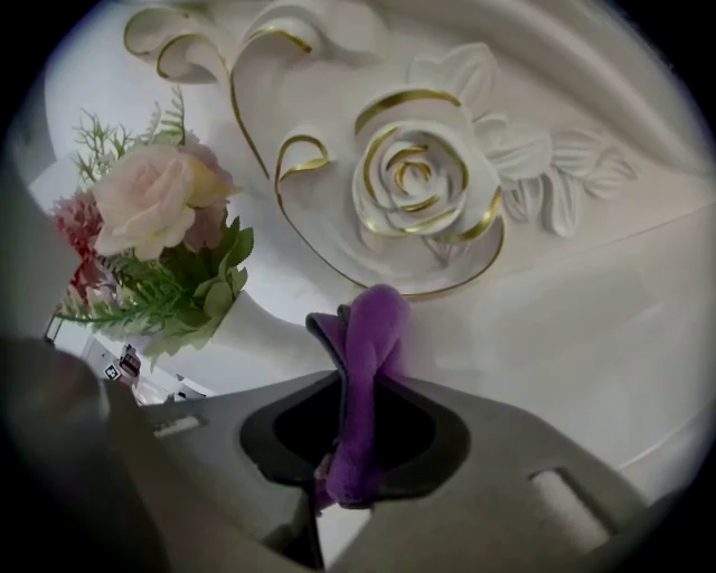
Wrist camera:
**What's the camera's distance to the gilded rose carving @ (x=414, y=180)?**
0.056m.

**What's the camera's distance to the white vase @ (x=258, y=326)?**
0.140m.

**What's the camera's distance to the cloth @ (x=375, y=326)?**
0.104m.

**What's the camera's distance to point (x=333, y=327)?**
0.108m.

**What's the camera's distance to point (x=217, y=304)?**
0.103m.

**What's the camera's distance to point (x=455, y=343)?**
0.113m.

